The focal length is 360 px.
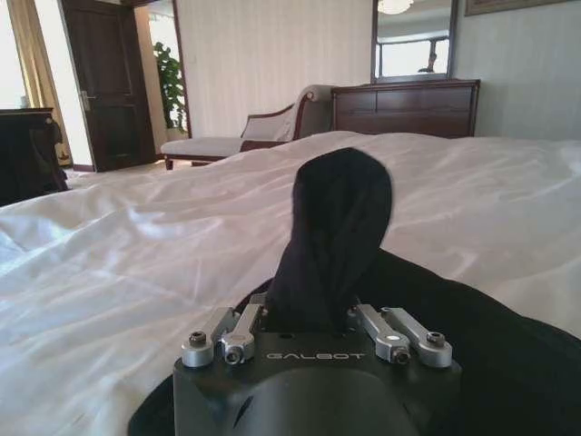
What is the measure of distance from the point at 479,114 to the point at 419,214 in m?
3.087

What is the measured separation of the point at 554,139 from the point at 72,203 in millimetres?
3474

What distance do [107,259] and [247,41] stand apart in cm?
399.3

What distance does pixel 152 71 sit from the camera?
4.893m

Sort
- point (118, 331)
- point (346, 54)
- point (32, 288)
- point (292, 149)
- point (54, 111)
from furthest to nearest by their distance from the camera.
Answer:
point (54, 111), point (346, 54), point (292, 149), point (32, 288), point (118, 331)

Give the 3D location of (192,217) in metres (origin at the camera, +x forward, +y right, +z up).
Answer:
(0.533, -0.141, 0.006)

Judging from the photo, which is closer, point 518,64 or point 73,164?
point 518,64

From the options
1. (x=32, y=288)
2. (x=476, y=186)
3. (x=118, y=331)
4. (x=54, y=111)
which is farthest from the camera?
(x=54, y=111)

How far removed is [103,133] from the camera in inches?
175.67

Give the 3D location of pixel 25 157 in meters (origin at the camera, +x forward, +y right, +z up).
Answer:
(2.793, -2.066, 0.506)

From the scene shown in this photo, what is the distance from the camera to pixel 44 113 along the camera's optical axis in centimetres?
272.8

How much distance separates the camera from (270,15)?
365.8 centimetres

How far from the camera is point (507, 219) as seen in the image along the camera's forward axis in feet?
1.594

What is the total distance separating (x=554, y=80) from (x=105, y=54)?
4699mm

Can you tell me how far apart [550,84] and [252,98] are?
279.2 centimetres

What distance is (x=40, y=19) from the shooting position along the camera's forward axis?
3.912m

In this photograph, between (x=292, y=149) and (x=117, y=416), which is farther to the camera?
(x=292, y=149)

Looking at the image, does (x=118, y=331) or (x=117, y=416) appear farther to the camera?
(x=118, y=331)

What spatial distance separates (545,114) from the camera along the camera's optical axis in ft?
9.348

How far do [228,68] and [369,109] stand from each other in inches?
75.58

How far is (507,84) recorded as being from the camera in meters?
2.910

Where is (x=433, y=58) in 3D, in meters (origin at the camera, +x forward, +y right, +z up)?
(3.073, 1.280, 1.418)

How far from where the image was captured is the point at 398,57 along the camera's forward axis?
3.199 metres
